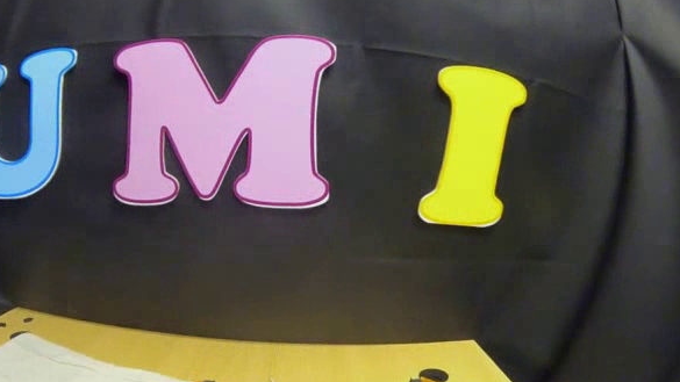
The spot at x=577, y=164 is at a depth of 64.2cm.
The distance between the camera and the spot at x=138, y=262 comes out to 53.8cm.
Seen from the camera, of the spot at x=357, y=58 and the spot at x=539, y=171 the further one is the spot at x=539, y=171.
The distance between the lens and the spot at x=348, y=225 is 57.4cm.
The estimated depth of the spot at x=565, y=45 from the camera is 58.6cm.
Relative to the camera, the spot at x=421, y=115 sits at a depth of 55.6cm.
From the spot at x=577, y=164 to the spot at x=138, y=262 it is 84.2cm.
